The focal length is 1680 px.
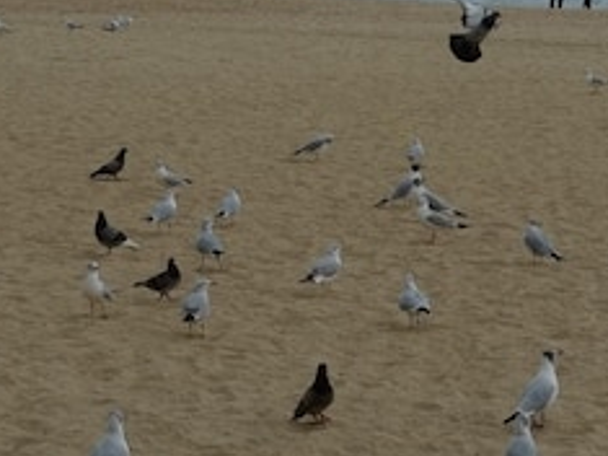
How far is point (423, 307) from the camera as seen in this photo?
510 inches

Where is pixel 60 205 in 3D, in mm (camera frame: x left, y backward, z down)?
(2491, -17326, -227)

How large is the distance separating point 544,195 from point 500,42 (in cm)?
1534

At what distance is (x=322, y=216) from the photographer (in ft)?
55.7

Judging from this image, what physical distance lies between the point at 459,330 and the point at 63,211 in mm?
5485

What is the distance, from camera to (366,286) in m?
14.4

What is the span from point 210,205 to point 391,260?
2.87 metres

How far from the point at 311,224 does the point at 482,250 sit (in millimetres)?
1831

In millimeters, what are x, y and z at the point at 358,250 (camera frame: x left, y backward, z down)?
(-505, -15587, 203)

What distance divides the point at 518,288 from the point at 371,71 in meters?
13.9

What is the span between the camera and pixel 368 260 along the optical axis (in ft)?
49.9

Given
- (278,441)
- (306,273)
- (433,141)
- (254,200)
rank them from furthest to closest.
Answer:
(433,141) > (254,200) > (306,273) > (278,441)

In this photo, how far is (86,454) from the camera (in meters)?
10.2

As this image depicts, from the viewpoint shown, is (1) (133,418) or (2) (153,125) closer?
(1) (133,418)

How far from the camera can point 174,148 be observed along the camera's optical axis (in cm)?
2045

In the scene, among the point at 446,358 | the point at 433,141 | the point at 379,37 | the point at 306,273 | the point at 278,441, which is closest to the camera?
the point at 278,441

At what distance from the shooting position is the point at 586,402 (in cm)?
1129

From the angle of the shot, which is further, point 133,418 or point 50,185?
point 50,185

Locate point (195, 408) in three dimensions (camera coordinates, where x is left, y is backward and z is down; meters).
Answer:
(0.71, -11.04, 1.17)

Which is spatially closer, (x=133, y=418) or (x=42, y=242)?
(x=133, y=418)

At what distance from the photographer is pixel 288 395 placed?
11.3 m

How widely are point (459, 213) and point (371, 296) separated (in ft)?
10.0

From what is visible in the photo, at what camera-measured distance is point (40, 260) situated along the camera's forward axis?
15058 mm
